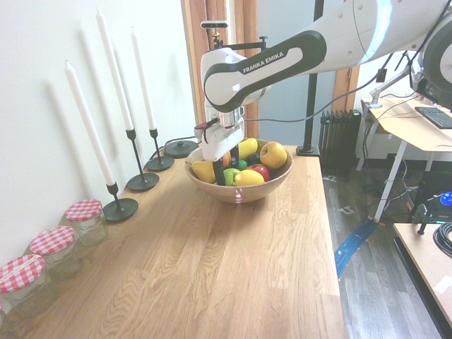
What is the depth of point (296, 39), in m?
0.469
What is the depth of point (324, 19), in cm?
46.8
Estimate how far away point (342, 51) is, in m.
0.465
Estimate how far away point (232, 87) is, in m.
0.543
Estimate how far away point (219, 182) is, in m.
0.762
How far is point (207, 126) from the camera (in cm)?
66.3
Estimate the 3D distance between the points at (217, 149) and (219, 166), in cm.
6.1
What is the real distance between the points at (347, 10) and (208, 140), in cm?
37.3
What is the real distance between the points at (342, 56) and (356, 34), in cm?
3.6
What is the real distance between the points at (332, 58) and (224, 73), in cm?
19.6
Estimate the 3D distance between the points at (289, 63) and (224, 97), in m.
0.139
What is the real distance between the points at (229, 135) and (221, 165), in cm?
8.4
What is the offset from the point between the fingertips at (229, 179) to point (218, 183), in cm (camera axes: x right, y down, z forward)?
-3.0, 0.8, -4.1
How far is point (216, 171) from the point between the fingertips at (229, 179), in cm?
7.4
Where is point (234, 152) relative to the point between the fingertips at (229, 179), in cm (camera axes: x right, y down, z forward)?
1.6, -8.0, 0.2
